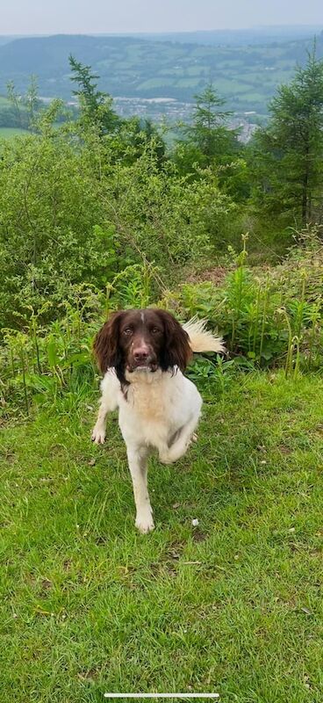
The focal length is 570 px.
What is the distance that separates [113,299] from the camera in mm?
5457

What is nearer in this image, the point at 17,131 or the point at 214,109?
the point at 17,131

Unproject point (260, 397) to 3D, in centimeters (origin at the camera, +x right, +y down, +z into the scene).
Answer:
(71, 33, 413)

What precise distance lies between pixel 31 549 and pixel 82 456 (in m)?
0.89

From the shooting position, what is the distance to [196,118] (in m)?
25.0

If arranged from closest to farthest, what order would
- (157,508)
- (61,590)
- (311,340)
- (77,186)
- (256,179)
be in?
(61,590) < (157,508) < (311,340) < (77,186) < (256,179)

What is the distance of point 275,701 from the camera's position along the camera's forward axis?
209 centimetres

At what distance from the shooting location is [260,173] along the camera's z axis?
19812mm

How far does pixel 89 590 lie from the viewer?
267 centimetres

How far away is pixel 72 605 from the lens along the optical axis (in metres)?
2.62

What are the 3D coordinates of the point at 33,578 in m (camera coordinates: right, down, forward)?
(-0.63, 1.12, 2.81)

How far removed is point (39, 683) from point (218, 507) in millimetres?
1260

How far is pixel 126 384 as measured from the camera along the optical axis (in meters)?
3.07

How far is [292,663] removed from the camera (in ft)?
7.29

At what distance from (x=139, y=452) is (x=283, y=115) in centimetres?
1733

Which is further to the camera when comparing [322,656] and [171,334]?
[171,334]

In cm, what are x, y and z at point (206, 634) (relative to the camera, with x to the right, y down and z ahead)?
(19, 118, 239)

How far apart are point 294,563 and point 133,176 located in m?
8.99

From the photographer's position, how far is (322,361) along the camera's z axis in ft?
14.9

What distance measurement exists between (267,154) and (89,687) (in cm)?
1928

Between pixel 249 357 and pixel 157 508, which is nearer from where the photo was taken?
pixel 157 508

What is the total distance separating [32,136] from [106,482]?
302 inches

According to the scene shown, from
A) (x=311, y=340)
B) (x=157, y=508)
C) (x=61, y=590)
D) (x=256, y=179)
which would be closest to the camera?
(x=61, y=590)
